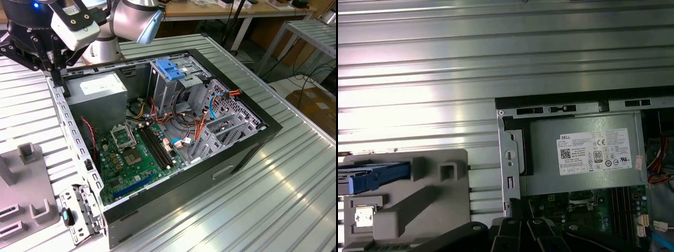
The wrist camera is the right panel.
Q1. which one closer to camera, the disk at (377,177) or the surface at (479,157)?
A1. the disk at (377,177)

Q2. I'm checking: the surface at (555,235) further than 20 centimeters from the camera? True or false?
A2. false

